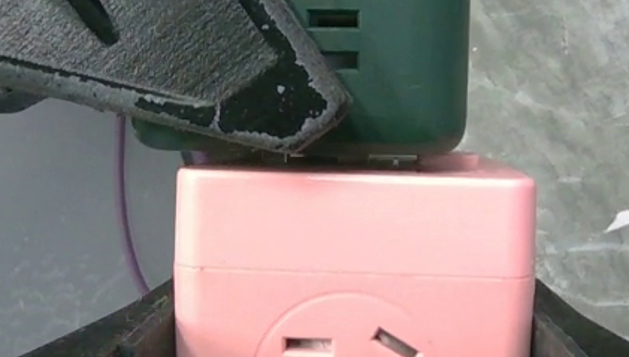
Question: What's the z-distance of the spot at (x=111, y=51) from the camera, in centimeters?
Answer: ~9.8 centimeters

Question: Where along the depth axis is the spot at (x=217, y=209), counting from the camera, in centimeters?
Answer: ~10.3 centimeters

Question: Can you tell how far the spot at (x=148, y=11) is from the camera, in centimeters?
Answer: ~9.6 centimeters

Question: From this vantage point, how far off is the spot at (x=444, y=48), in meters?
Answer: ~0.100 meters

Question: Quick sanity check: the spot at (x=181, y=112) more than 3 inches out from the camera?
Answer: Yes

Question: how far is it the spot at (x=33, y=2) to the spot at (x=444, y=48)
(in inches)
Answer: ~2.4 inches

